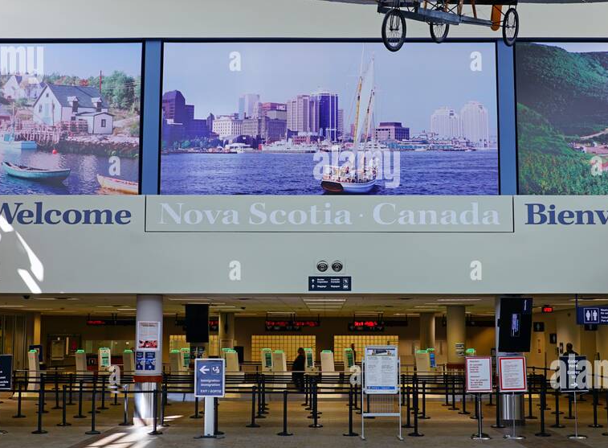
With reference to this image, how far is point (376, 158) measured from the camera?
737 inches

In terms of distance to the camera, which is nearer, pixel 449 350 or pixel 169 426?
pixel 169 426

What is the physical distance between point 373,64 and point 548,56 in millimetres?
3698

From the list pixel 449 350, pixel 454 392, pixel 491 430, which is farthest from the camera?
pixel 449 350

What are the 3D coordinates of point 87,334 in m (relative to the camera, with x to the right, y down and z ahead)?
(-8.63, 4.41, 37.10)

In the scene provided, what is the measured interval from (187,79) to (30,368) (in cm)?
1464

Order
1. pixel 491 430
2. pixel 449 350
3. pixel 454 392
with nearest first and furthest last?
1. pixel 491 430
2. pixel 454 392
3. pixel 449 350

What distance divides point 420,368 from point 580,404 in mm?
8458

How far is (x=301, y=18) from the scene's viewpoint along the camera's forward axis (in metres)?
19.1

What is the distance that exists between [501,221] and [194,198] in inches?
247

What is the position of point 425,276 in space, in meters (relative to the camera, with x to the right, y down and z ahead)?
(2.47, 1.06, 18.46)

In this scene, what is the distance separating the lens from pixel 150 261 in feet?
61.7

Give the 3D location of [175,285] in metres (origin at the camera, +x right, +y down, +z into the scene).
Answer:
(-2.60, 1.23, 18.73)

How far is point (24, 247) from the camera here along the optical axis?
62.0ft

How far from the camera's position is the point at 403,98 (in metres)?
18.9

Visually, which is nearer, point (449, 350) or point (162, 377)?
point (162, 377)

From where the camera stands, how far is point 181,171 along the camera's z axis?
19.0 meters

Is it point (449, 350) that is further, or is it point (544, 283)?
point (449, 350)

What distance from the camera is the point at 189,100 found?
19196 millimetres

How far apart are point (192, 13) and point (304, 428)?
8.82m

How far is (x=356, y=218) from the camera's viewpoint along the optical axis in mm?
18596

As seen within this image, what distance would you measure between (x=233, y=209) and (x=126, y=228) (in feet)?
7.22

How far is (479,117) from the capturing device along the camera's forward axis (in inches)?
740
